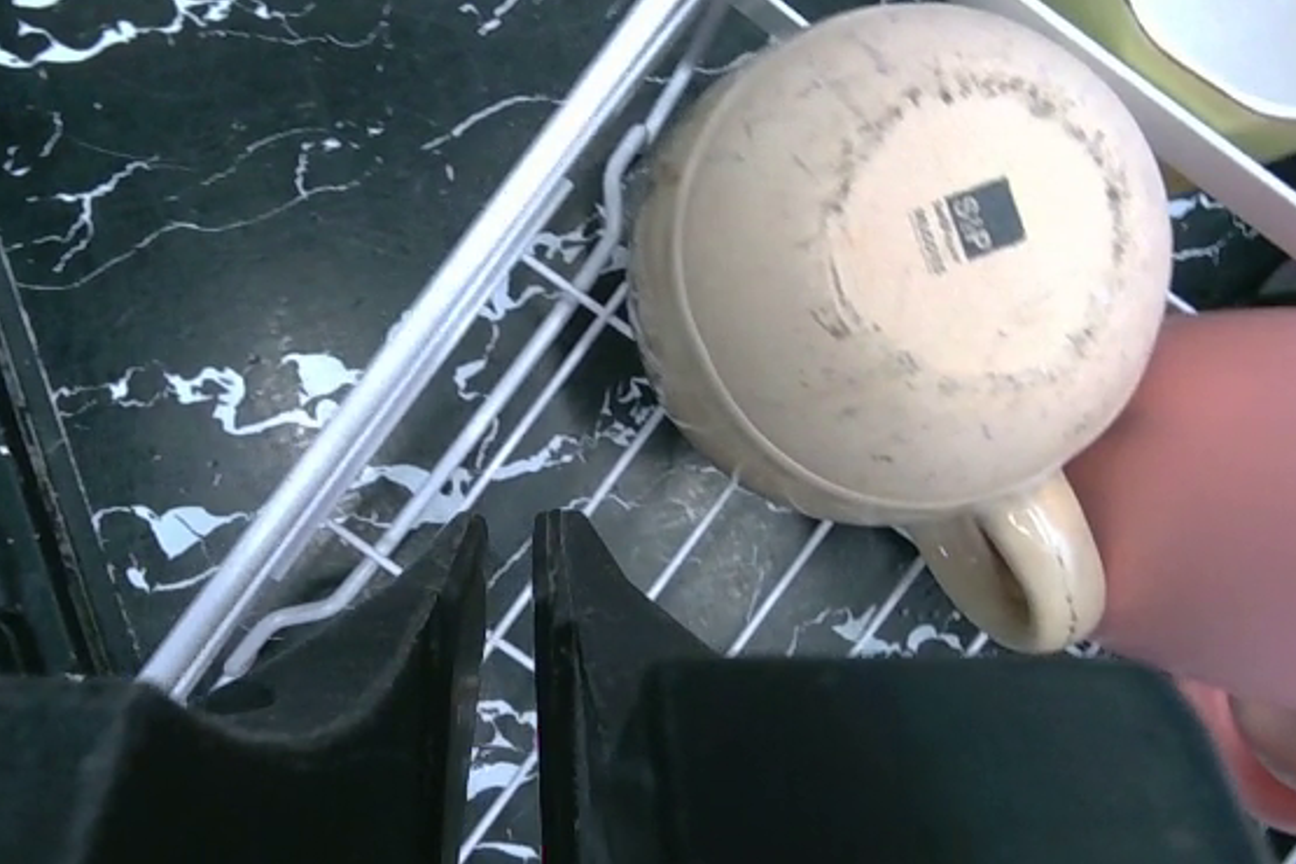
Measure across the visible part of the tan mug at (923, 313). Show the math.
True size ~ 9.2 cm
Opposite edges: (630, 254), (1145, 359)
Size in the image = sqrt((1145 - 630)**2 + (359 - 254)**2) = 526 px
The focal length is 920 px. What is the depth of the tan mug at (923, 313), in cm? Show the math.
Distance from the camera = focal length * true size / size in the image = 920 * 9.2 / 526 = 16.1 cm
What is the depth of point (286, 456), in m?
0.27
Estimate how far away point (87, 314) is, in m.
0.27
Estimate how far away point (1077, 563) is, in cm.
17.4
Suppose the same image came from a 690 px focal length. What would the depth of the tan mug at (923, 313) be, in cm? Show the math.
Distance from the camera = focal length * true size / size in the image = 690 * 9.2 / 526 = 12.1 cm
